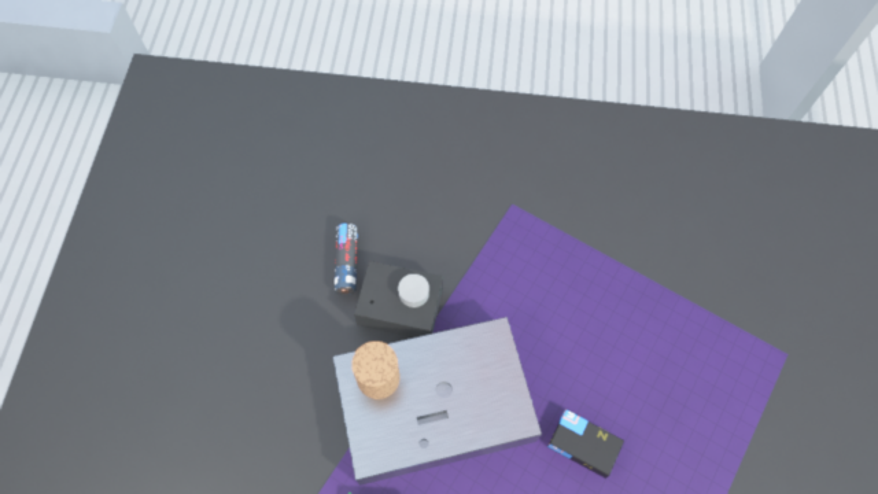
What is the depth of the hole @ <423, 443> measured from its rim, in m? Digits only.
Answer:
0.008
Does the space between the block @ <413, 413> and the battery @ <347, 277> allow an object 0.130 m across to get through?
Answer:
no
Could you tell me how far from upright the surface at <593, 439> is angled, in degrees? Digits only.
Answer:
90
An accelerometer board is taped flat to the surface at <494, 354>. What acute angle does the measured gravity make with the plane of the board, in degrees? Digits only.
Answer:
90
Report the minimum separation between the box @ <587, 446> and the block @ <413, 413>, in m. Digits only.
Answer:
0.011
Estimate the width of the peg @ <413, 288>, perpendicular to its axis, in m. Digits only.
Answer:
0.029
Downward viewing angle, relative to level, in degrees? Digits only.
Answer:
65
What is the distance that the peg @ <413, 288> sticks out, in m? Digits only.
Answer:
0.013
